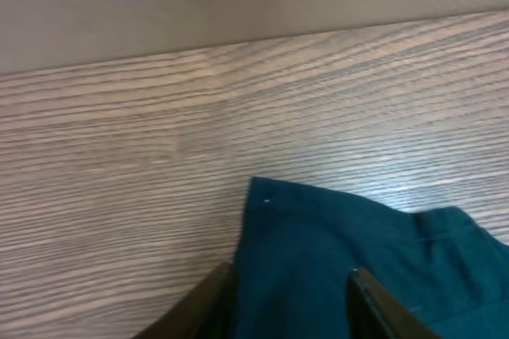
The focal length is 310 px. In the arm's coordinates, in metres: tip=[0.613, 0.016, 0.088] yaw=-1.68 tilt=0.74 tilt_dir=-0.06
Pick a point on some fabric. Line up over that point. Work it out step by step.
Fabric: at (321, 232)
Going straight down, the gripper lands at: (299, 270)
Gap right in the image ≈ 0.014 m
Gap up in the image ≈ 0.022 m
Image right, in the arm's axes = (cos(yaw), sin(yaw)) = (cos(-1.68), sin(-1.68)) = (-0.109, -0.994)
Image up, in the arm's axes = (-sin(yaw), cos(yaw)) = (0.994, -0.109)
Move = gap right × image right + gap up × image up = 0.014 × (-0.109, -0.994) + 0.022 × (0.994, -0.109) = (0.020, -0.016) m
Target = tip + move = (0.613, 0.016) + (0.020, -0.016) = (0.633, 0.000) m
Distance to move = √(0.020² + (-0.016)²) = 0.026 m
Lined up before moving (within 0.02 m)? 0.026 ≥ 0.02, so no
